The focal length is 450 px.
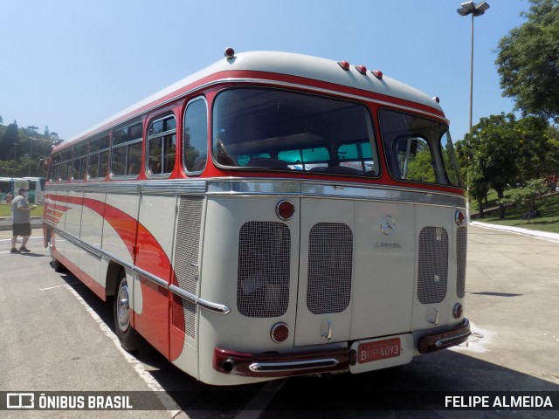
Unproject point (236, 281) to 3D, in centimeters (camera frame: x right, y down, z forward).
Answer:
(-31, 52, 330)

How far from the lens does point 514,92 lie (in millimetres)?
29375

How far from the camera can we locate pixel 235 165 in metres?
3.48

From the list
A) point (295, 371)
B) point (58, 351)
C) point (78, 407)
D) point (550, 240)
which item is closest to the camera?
point (295, 371)

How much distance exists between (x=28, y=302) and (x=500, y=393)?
23.7 ft

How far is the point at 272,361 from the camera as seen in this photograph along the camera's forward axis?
3270 millimetres

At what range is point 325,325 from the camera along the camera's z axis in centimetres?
359

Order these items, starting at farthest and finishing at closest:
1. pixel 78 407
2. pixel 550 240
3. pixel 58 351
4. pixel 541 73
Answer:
1. pixel 541 73
2. pixel 550 240
3. pixel 58 351
4. pixel 78 407

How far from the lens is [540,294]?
896cm

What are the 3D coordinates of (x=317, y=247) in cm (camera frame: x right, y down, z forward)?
(30, 30, 354)

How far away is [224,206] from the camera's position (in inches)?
133

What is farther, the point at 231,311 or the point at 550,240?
the point at 550,240

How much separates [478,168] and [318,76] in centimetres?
3032

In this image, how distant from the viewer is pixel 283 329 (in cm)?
340

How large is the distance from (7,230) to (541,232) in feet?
83.1

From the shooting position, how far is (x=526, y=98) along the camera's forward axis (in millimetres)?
27047

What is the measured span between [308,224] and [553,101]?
95.1ft

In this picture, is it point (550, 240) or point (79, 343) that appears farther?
point (550, 240)

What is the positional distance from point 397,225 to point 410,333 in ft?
3.24

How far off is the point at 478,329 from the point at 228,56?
17.3 feet

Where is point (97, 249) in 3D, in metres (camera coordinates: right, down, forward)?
(-2.55, 0.56, 6.35)

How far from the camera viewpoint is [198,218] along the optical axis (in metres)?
3.57

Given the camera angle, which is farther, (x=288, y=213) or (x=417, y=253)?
(x=417, y=253)
